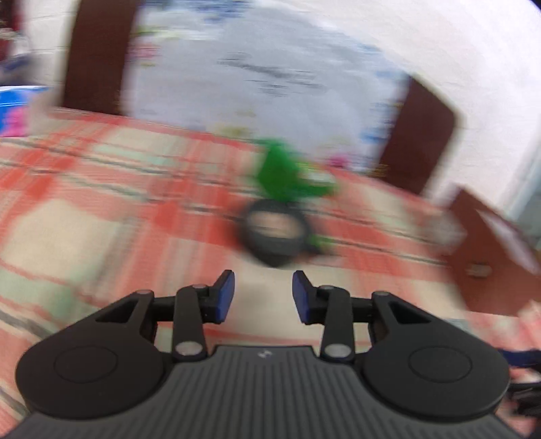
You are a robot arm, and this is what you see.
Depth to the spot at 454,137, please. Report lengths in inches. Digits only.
17.7
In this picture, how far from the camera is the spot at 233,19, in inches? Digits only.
12.0
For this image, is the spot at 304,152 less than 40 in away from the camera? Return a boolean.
true
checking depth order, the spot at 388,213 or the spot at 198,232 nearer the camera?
spot at 198,232
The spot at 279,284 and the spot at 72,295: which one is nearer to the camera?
spot at 72,295
